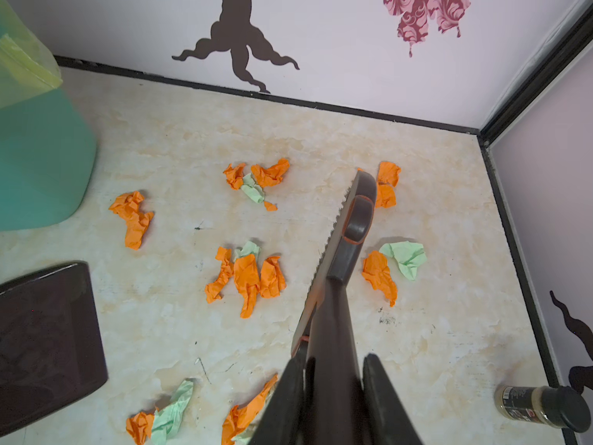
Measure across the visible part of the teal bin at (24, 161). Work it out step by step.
True size: about 23.6 cm
Edges: (34, 35), (34, 228)
Size in pixels = 228 - 35 = 193 px
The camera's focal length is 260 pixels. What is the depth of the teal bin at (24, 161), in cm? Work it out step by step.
Distance = focal length * true size / size in pixels = 260 * 23.6 / 193 = 31.8 cm
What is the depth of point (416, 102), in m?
0.616
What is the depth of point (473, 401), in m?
0.378
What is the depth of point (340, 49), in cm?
52.5
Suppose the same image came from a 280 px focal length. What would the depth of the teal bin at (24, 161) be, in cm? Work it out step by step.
Distance = focal length * true size / size in pixels = 280 * 23.6 / 193 = 34.2 cm
